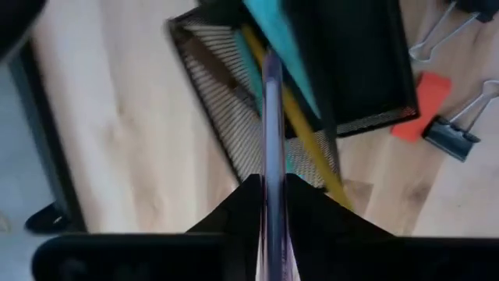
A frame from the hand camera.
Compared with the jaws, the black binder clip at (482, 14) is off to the right.
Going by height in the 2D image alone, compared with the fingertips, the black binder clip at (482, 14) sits higher.
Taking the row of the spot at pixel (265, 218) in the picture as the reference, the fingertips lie above it.
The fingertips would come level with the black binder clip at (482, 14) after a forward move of 2.7 in.
